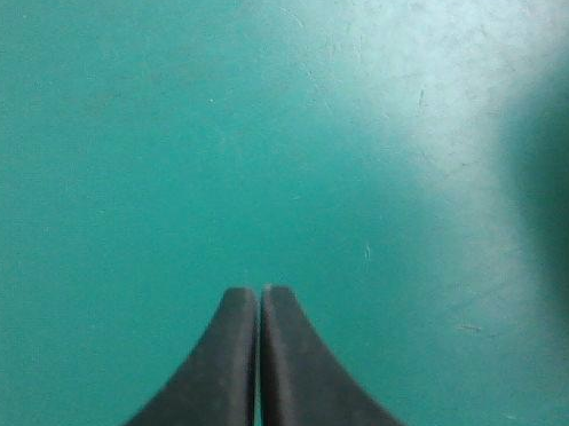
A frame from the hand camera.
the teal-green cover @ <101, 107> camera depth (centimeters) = 25
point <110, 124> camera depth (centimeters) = 25
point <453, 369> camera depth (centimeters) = 24
